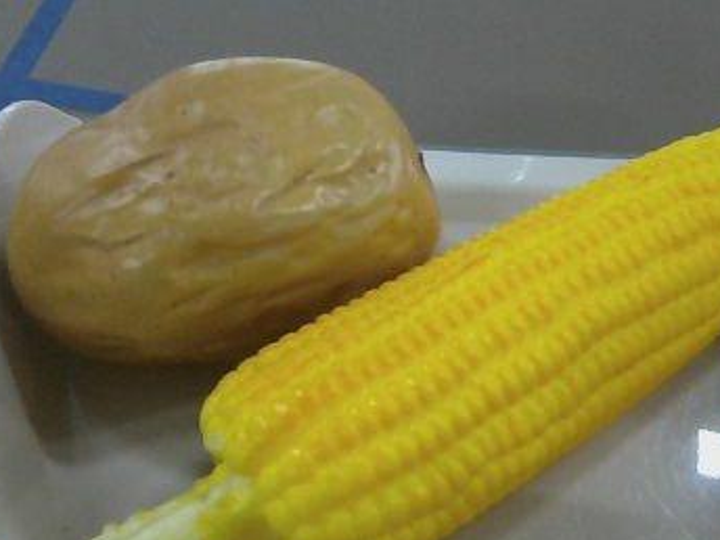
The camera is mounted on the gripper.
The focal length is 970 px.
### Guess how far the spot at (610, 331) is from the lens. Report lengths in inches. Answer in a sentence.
The depth is 8.0 in.

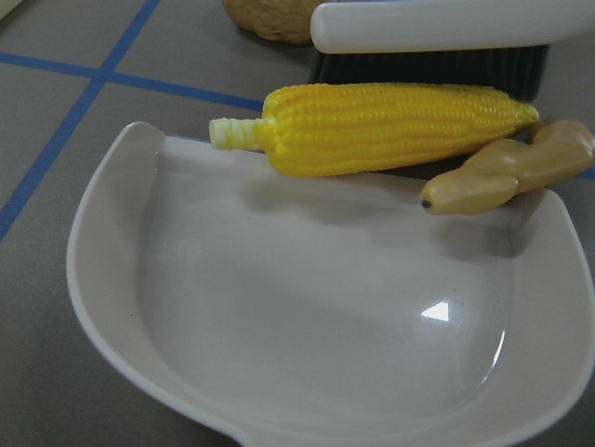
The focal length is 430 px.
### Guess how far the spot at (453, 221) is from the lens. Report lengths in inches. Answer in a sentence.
The depth is 9.9 in.

